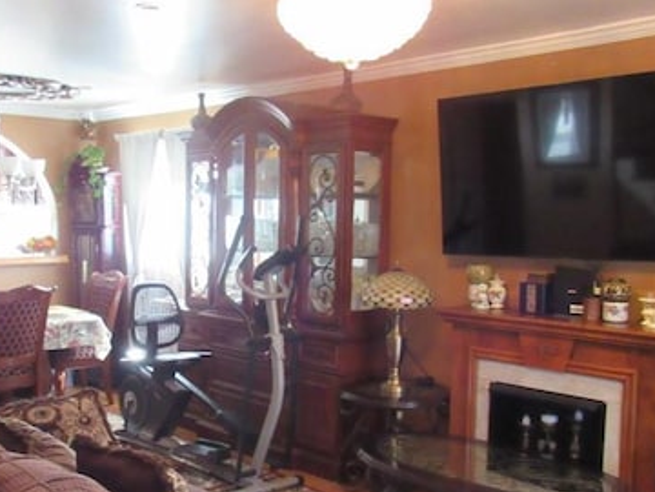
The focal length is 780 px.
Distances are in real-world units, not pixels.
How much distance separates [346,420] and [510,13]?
91.8 inches

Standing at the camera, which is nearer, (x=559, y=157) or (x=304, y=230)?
(x=559, y=157)

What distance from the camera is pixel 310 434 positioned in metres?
4.60

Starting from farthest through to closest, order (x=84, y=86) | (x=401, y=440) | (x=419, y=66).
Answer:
(x=84, y=86) → (x=419, y=66) → (x=401, y=440)

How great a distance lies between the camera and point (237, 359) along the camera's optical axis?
505 cm

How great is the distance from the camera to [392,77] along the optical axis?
4.67 m

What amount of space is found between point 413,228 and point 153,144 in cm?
274

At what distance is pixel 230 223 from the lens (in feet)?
16.9

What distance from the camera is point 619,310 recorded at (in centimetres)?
356

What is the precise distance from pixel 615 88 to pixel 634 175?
388mm

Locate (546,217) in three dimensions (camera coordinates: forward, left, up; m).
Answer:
(3.84, -1.04, 0.13)

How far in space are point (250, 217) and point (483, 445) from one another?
211cm

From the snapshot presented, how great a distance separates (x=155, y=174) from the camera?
6.40 meters

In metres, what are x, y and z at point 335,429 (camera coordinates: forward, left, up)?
(4.47, -0.04, -1.05)

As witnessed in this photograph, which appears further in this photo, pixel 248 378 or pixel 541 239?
pixel 248 378

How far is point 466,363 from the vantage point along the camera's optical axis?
3969mm

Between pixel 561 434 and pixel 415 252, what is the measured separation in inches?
53.0

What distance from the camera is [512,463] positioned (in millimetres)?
3350

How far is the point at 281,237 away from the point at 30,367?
6.47 ft

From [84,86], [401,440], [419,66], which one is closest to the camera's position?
[401,440]

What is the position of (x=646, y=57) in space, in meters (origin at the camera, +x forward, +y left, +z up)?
(3.68, -1.42, 0.84)

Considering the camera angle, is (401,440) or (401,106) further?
(401,106)

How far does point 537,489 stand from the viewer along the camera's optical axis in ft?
10.00
